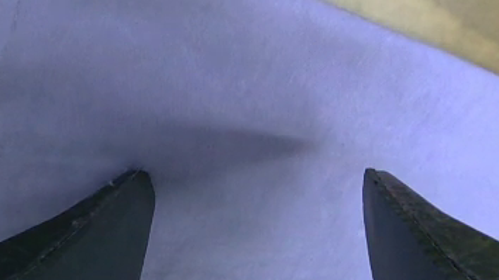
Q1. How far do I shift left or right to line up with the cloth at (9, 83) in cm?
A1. left by 5.9

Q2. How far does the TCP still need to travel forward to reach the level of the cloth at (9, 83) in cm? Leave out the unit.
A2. 0.9

